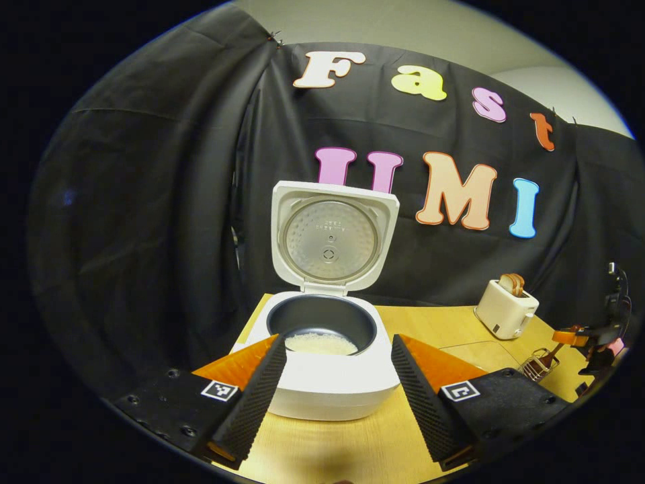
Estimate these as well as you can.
* **depth reading for the toaster at (506, 309):** 0.433 m
* **camera range to the white rice cooker at (323, 386):** 0.195 m
* **depth to the dark pot at (320, 345):** 0.407 m
